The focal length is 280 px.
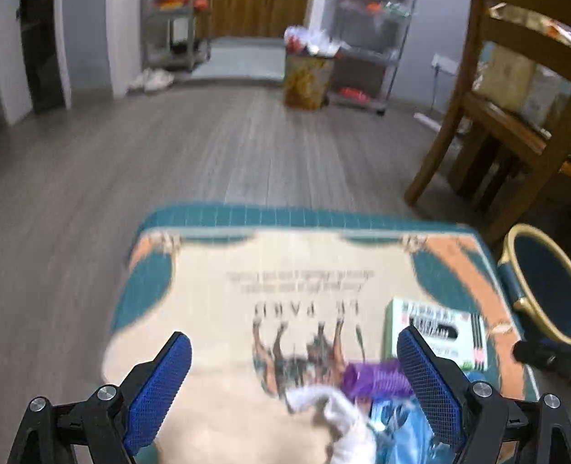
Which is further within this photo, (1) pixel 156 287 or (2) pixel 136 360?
(1) pixel 156 287

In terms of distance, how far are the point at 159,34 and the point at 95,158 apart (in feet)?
4.870

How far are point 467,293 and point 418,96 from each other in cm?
154.4

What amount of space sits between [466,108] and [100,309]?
0.948 m

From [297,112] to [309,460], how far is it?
1.277 metres

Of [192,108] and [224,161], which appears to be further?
[192,108]

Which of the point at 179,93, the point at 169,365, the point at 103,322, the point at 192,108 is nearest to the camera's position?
the point at 169,365

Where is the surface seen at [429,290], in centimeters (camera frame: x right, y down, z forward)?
(17.7, 7.0, 30.8)

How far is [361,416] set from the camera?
202 mm

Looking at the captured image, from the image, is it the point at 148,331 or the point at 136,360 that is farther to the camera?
the point at 148,331

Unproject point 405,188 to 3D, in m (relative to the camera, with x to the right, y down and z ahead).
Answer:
(0.401, -0.154, 0.875)

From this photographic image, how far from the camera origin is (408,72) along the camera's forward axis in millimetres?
1315

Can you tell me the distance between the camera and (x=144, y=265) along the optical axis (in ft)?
0.947

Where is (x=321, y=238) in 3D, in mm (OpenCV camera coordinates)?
(45, 8, 345)

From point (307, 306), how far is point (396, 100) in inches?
62.62

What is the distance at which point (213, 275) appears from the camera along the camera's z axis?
0.292m

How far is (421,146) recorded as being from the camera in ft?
3.768

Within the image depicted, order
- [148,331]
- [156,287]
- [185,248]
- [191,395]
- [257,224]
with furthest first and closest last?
[257,224] > [185,248] > [156,287] > [148,331] > [191,395]

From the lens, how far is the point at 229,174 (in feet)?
2.669

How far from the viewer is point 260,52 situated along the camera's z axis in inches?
90.57

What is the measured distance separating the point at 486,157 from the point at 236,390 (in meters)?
1.007

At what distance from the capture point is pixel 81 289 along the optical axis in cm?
49.4

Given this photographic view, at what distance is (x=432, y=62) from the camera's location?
1.241 m
